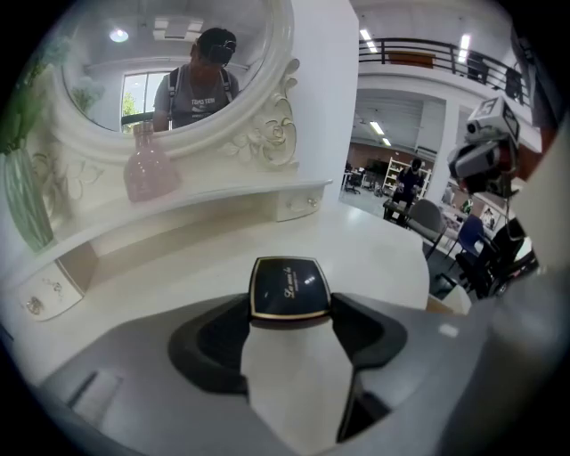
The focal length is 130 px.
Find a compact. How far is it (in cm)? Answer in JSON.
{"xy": [289, 288], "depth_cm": 9.4}
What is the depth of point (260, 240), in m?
0.240
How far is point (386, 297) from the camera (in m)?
0.152
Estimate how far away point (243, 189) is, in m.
0.201
